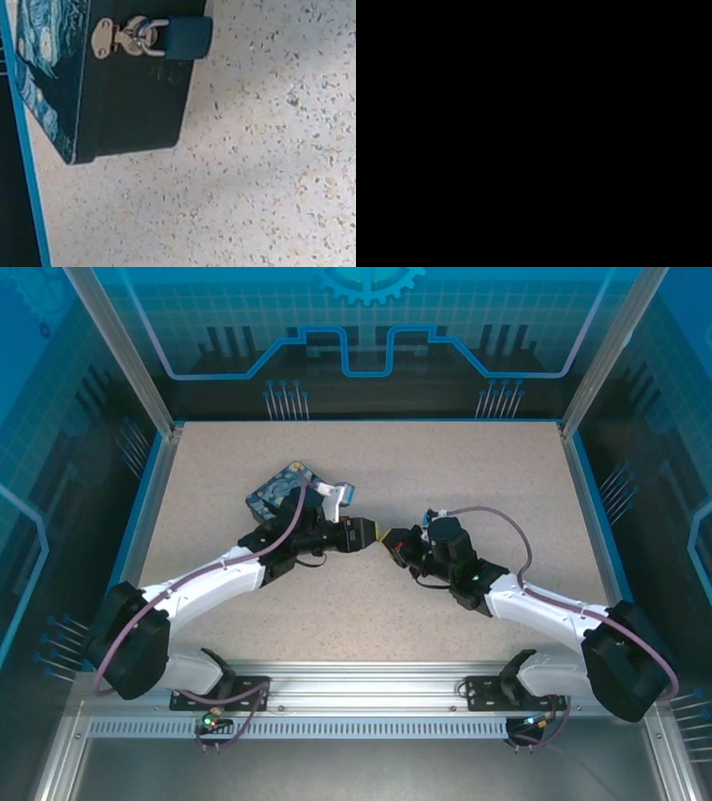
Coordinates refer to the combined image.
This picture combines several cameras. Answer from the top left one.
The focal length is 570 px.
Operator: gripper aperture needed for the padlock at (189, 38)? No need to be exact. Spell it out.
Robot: Two centimetres.
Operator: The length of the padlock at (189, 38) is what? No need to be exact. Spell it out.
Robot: Five centimetres.
